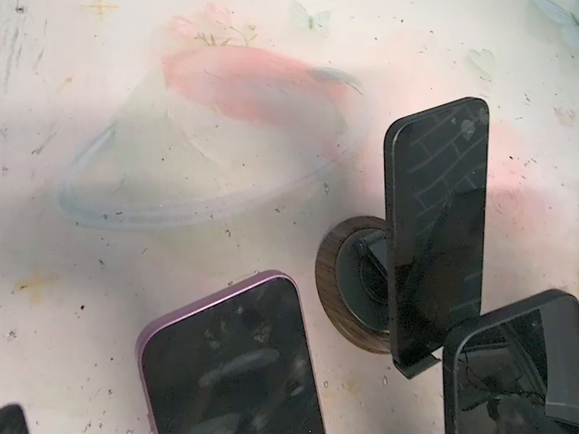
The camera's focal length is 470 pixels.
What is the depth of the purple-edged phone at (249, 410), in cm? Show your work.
True size ≈ 7.2 cm
Edge pixels: (152, 429), (319, 398)
Apparent size = √((319 − 152)² + (429 − 398)²) = 170 px
Distance from the camera = focal length × true size ÷ apparent size = 470 × 7.2 ÷ 170 = 19.9 cm
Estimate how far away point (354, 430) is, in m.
0.306
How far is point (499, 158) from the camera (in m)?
0.452
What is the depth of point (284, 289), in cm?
20.0
